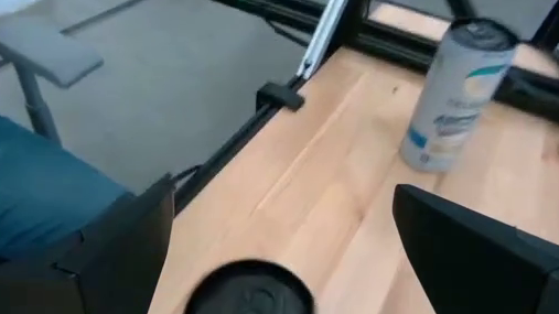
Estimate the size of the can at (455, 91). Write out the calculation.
Real span ~ 15.8 cm
Edge pixels: (418, 168), (492, 19)
Apparent span = sqrt((492 - 418)**2 + (168 - 19)**2) = 166 px
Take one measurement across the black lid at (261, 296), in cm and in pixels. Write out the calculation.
Real span ~ 4.8 cm
Edge pixels: (192, 296), (311, 296)
Apparent span = 311 - 192 = 119 px
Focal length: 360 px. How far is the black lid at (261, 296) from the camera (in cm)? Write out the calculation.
Distance from the camera = focal length * real span / apparent span = 360 * 4.8 / 119 = 14.5 cm
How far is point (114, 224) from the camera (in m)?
0.077
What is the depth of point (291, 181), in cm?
37.4
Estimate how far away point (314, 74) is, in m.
0.505
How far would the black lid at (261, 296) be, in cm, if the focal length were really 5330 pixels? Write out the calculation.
Distance from the camera = focal length * real span / apparent span = 5330 * 4.8 / 119 = 215.0 cm
